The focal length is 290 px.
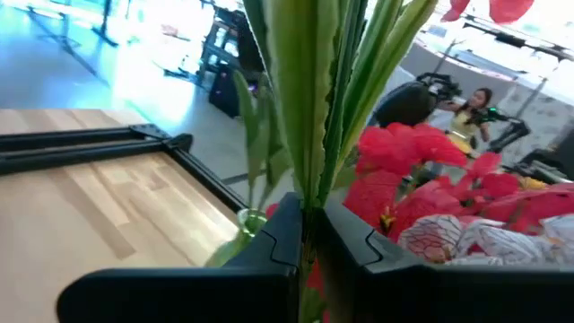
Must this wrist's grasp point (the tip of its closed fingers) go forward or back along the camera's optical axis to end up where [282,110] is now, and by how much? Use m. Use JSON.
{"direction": "back", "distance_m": 0.027}

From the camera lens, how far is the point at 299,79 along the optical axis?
78 millimetres

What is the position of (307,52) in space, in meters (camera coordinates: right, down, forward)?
(0.006, -0.028, 0.075)

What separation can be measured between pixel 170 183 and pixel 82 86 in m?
2.590

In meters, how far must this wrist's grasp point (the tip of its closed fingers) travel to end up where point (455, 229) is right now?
0.057

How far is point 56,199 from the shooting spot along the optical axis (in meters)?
0.392

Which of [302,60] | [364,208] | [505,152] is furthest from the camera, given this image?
[505,152]

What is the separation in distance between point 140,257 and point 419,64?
4.158 m

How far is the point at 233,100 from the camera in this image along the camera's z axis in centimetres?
327.6

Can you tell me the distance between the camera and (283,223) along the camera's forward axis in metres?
0.078

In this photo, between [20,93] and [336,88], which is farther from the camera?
[20,93]

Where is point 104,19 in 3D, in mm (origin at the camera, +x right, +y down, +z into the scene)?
(-2285, -1765, 3648)

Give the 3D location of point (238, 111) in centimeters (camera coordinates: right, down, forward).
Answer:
(-53.1, -53.2, 328.4)

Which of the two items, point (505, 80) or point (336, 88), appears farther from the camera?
point (505, 80)

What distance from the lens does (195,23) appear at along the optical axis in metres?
3.773

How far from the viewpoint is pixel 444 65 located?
365.4 cm

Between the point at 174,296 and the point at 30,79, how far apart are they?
9.911ft

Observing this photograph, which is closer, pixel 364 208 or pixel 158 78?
pixel 364 208

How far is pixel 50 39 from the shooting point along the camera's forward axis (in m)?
3.046

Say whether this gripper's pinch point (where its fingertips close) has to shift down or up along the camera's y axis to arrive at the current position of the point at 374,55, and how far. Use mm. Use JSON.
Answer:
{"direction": "up", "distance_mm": 48}

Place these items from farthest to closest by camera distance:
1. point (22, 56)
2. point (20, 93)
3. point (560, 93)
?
point (560, 93), point (22, 56), point (20, 93)

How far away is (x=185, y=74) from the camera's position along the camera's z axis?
3.695 m

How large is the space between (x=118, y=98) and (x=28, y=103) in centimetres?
70.0

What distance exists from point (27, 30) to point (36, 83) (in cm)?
138.7

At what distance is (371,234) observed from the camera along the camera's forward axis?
2.87 inches

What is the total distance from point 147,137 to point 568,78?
13.742 feet

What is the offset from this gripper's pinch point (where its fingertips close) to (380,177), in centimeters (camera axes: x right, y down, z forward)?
(3.9, -0.9, 4.3)
